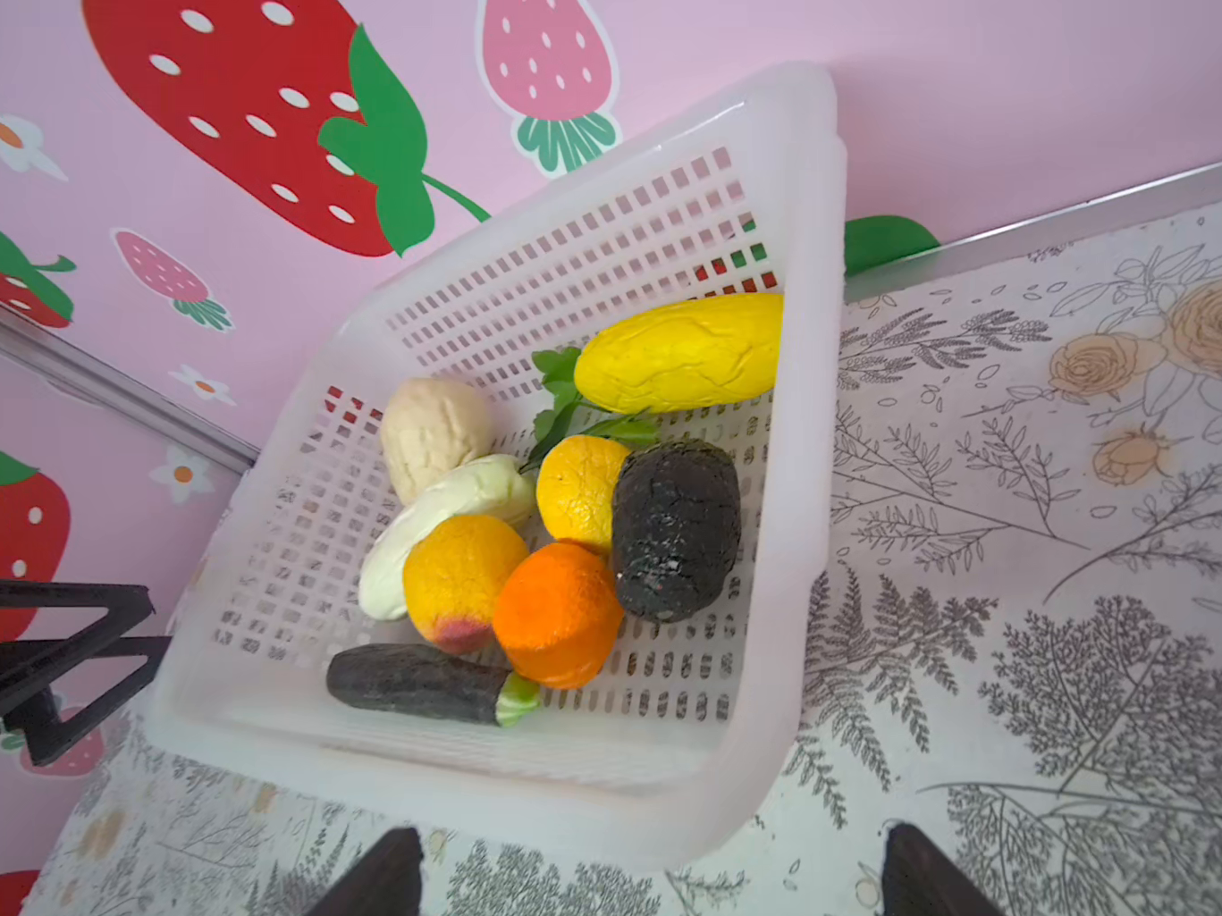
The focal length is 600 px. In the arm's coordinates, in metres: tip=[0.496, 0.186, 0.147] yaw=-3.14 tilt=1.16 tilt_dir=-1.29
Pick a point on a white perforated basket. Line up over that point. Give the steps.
White perforated basket: pixel (599, 253)
Where the gripper would land: (876, 915)
Error right in the picture ~ -0.060 m
Error up in the picture ~ 0.271 m
Picture right, in the arm's axes = (cos(yaw), sin(yaw)) = (cos(-3.14), sin(-3.14)) = (-1.000, -0.002)
Picture up, in the arm's axes = (-sin(yaw), cos(yaw)) = (0.002, -1.000)
Move = error right * picture right + error up * picture up = -0.060 * (-1.000, -0.002) + 0.271 * (0.002, -1.000) = (0.061, -0.271) m
Target = tip + move = (0.496, 0.186) + (0.061, -0.271) = (0.557, -0.085) m
Distance to move = sqrt(0.061**2 + (-0.271)**2) = 0.278 m
Already lined up (within 0.02 m)? 0.278 >= 0.02, so no
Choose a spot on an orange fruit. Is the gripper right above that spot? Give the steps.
Orange fruit: pixel (557, 607)
Where the gripper would land: (876, 915)
Error right in the picture ~ -0.096 m
Error up in the picture ~ 0.105 m
Picture right, in the arm's axes = (cos(yaw), sin(yaw)) = (cos(-3.14), sin(-3.14)) = (-1.000, -0.002)
Picture up, in the arm's axes = (-sin(yaw), cos(yaw)) = (0.002, -1.000)
Move = error right * picture right + error up * picture up = -0.096 * (-1.000, -0.002) + 0.105 * (0.002, -1.000) = (0.096, -0.105) m
Target = tip + move = (0.496, 0.186) + (0.096, -0.105) = (0.592, 0.081) m
Distance to move = sqrt(0.096**2 + (-0.105)**2) = 0.142 m
Lined up (within 0.02 m)? 0.142 >= 0.02, so no
